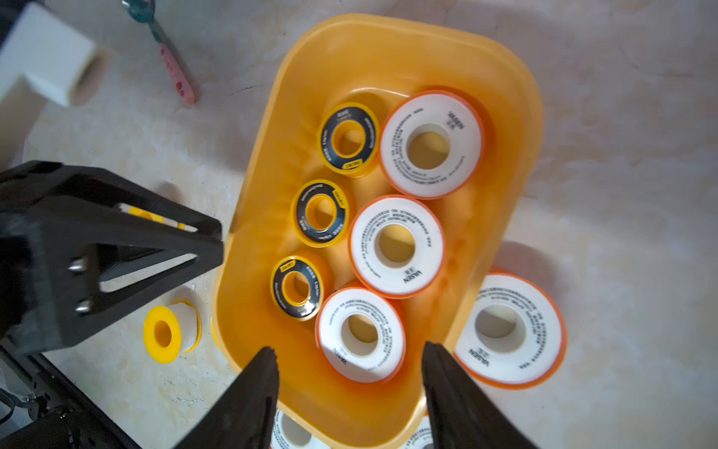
### Could you estimate how far the storage box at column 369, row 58 is from the fingertips of the gripper?
1. 583 millimeters
2. 1029 millimeters
3. 330 millimeters
4. 187 millimeters
4.

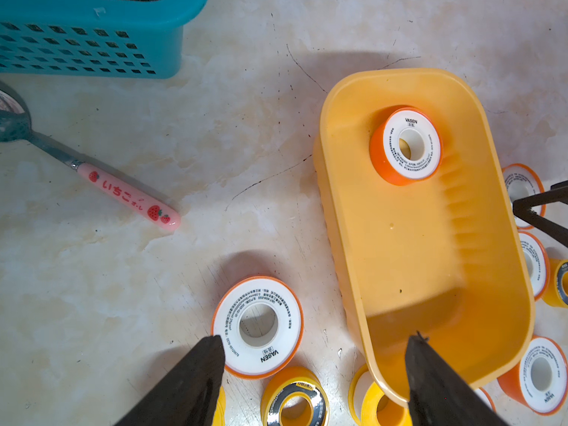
### Could you estimate how far the pink-handled spoon at column 62, row 156 is from the fingertips of the gripper?
1. 121 millimeters
2. 223 millimeters
2.

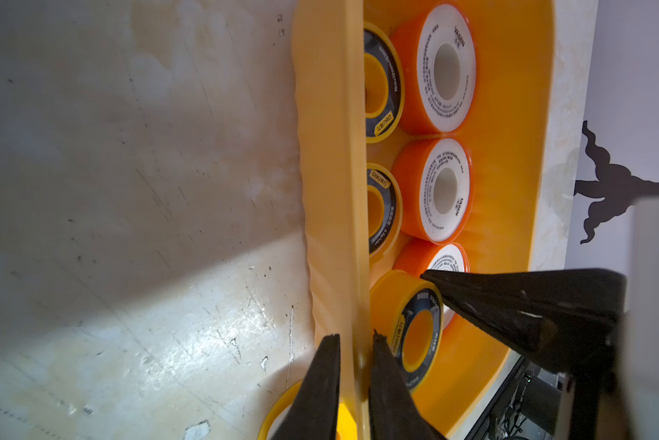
### Could you estimate how far the dark label at column 434, row 341 is from the fingertips of the gripper?
1. 66 millimeters
2. 13 millimeters
3. 39 millimeters
4. 23 millimeters
1.

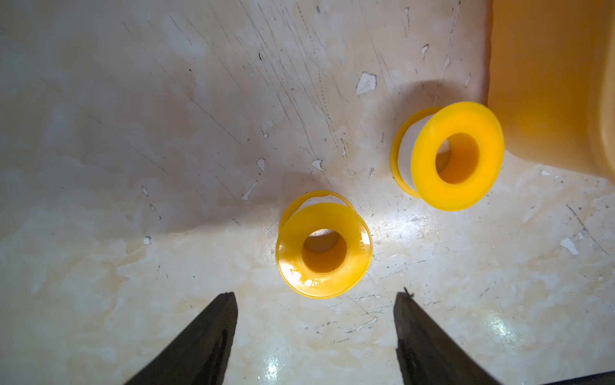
### Could you estimate how far the yellow sealing tape roll at column 324, row 258 is from the fingertips of the gripper?
1. 121 millimeters
2. 195 millimeters
3. 47 millimeters
4. 75 millimeters
3.

